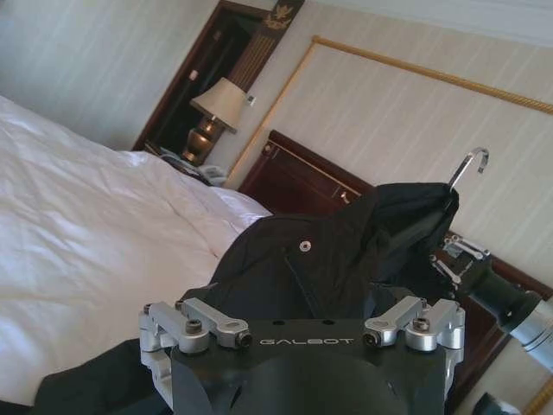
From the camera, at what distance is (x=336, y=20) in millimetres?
2636

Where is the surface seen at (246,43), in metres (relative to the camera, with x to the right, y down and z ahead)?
(-0.348, -1.836, 3.691)

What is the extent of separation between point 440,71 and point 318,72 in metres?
0.892

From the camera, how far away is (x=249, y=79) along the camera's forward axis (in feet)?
9.852

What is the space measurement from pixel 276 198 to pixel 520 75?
63.40 inches

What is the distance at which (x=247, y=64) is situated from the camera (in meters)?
3.060

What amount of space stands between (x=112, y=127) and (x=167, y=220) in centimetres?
290.3

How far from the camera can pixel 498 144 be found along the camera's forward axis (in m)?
1.805

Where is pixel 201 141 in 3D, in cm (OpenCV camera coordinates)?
(-62.3, -57.3, 275.6)

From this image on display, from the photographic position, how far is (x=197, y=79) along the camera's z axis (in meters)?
3.765

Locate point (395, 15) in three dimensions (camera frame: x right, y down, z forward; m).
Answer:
(0.812, -1.366, 2.351)

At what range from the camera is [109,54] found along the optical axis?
126.84 inches

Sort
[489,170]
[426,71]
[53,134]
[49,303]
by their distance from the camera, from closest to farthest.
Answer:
[49,303]
[53,134]
[489,170]
[426,71]

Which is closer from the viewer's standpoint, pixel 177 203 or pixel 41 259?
pixel 41 259

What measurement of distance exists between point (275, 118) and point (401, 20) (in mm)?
1118

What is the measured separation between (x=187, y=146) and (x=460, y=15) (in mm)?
2148

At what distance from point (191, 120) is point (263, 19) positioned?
1.365 meters

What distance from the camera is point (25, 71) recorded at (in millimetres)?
2883

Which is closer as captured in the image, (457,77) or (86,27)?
(457,77)

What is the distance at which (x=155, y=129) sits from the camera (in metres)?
3.766

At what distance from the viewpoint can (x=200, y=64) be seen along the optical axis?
3710 millimetres

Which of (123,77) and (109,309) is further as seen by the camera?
(123,77)

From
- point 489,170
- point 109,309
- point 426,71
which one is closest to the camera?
point 109,309
